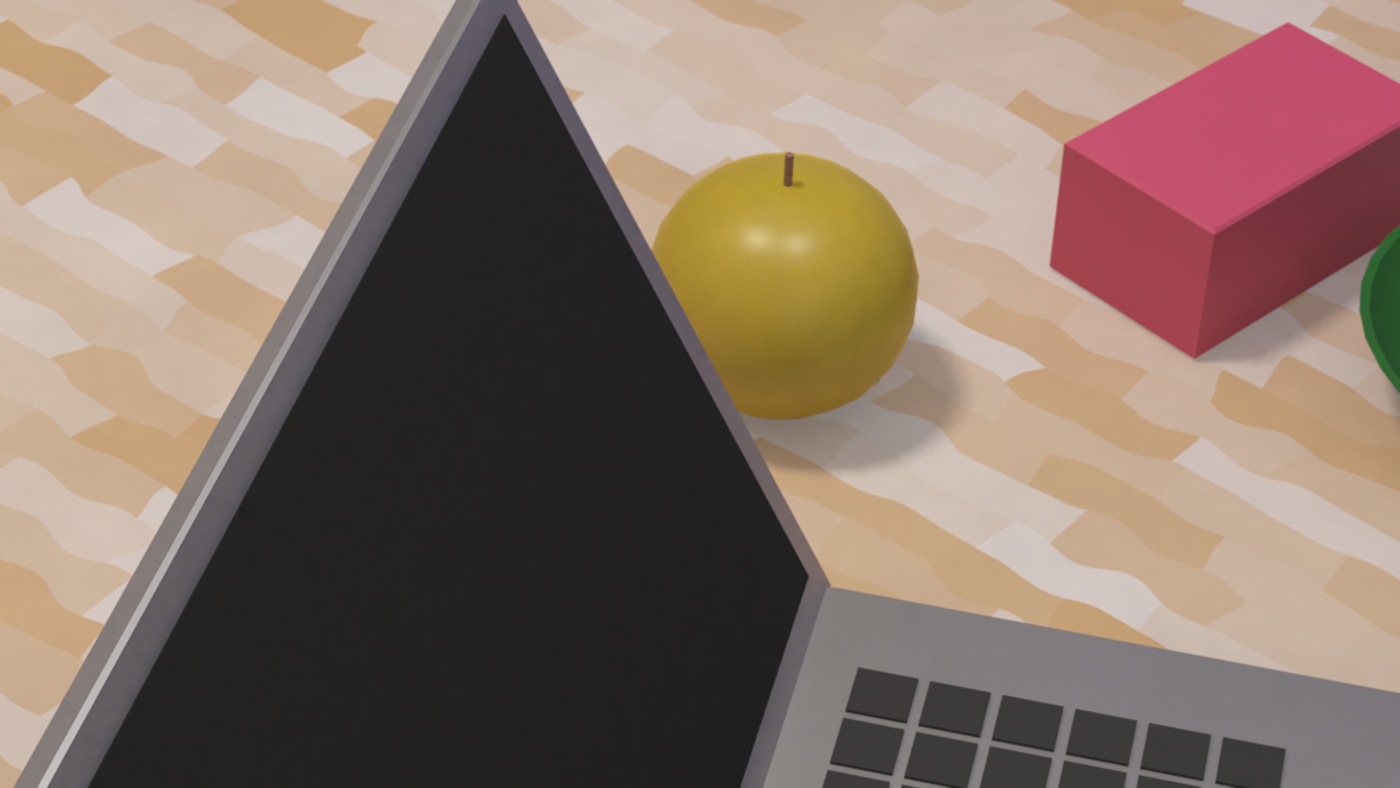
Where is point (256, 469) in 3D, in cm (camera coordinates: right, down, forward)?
(-8.8, 1.5, 64.8)

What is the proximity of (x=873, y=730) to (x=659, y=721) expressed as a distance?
0.260 feet

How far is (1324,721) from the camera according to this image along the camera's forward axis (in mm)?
842

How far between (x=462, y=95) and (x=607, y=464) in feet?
0.312

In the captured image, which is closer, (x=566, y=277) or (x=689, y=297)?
(x=566, y=277)

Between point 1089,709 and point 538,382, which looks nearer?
point 538,382

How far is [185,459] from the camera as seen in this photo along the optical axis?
3.039 feet

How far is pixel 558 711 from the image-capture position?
73.4 cm

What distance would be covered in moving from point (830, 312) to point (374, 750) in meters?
0.275

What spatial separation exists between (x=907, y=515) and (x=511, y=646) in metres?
0.220

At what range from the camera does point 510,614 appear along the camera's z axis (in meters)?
0.724

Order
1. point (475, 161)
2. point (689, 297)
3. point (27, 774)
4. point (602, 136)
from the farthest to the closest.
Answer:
1. point (602, 136)
2. point (689, 297)
3. point (475, 161)
4. point (27, 774)

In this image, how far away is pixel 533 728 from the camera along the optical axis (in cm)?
72.3

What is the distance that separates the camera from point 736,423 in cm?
84.6

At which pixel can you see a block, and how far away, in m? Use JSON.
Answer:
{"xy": [1232, 189], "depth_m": 0.958}

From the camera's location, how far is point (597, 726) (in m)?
0.749

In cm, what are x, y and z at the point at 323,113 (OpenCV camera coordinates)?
(-12.2, -9.1, 105.9)

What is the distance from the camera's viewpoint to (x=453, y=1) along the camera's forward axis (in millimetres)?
1112
